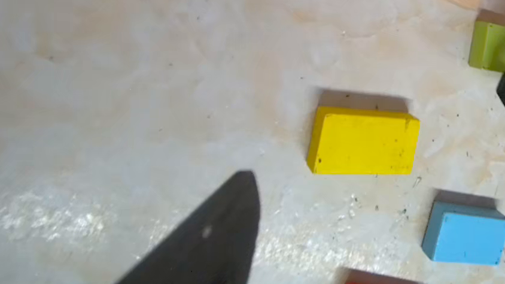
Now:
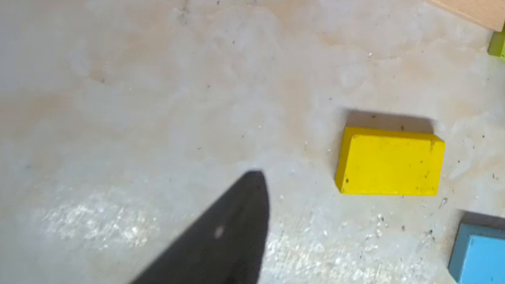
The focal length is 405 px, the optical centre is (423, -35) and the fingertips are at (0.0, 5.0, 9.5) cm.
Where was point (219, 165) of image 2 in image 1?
[183, 147]
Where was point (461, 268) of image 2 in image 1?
[435, 246]
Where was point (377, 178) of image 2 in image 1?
[351, 158]
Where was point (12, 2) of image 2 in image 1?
out of view
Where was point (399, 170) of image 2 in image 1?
[374, 149]
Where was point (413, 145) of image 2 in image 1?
[388, 124]
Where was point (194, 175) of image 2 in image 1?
[156, 158]
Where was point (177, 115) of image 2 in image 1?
[136, 95]
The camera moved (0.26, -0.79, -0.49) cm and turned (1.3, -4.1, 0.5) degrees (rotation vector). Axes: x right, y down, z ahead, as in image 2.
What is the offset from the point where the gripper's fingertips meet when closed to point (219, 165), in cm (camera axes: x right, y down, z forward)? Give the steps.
Same point in image 1: (183, 147)
Lens distortion: small, but non-square pixels can throw off triangulation
Depth by eye ≈ 20.6 cm
Right of the camera ≈ -10.4 cm
Down from the camera ≈ 9.5 cm
Offset = (right, down, depth) - fingertips = (-10.4, 9.5, 20.6) - (0.0, 5.0, 9.5) = (-10.4, 4.5, 11.1) cm
Between the fingers? no
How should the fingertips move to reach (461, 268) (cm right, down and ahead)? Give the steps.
Same point in image 1: (435, 246)
Lens distortion: small
With the camera's turn undone = (435, 246) rotated by (-1.3, 4.1, -0.5) degrees = (467, 261)
Disparity in y = 261 - 268 = -7 px, too small to triangulate
Depth by eye ≈ 25.1 cm
Right of the camera ≈ 2.3 cm
Down from the camera ≈ 17.6 cm
Offset = (right, down, depth) - fingertips = (2.3, 17.6, 25.1) - (0.0, 5.0, 9.5) = (2.3, 12.6, 15.6) cm
Between the fingers? no
